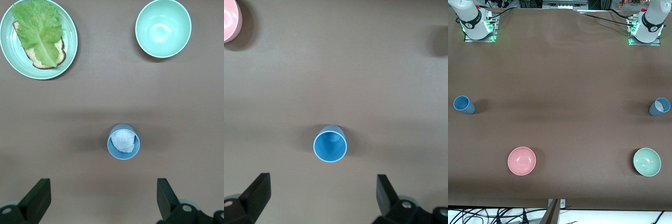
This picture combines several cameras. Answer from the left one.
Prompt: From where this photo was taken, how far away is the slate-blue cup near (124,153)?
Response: 18.6 in.

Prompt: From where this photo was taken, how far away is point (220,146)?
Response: 21.3 in.

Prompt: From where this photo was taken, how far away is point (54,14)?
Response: 17.7 in.

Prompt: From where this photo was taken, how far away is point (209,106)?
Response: 20.4 in.

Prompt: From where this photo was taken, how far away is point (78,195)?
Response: 22.8 in.

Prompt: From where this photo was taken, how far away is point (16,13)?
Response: 17.5 in.

